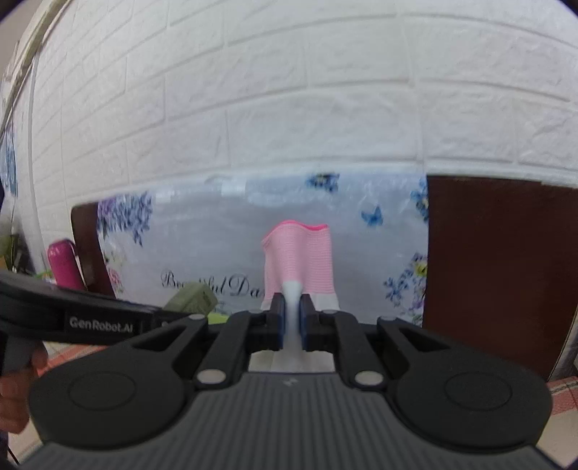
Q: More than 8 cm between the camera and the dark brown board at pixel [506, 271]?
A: Yes
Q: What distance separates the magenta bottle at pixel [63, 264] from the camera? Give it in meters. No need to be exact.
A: 0.40 m
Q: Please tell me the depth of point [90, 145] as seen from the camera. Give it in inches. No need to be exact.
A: 15 in
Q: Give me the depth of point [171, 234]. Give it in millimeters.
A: 314 mm
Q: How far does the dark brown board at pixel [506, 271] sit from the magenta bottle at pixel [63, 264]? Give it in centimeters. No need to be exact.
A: 69 cm
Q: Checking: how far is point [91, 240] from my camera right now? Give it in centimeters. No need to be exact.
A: 41 cm
